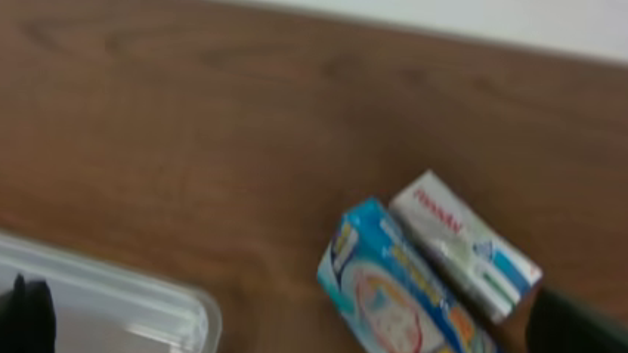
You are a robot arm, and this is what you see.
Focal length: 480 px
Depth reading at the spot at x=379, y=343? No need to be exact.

13 in

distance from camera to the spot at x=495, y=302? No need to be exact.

15 in

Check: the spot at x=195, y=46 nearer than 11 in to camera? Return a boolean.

false

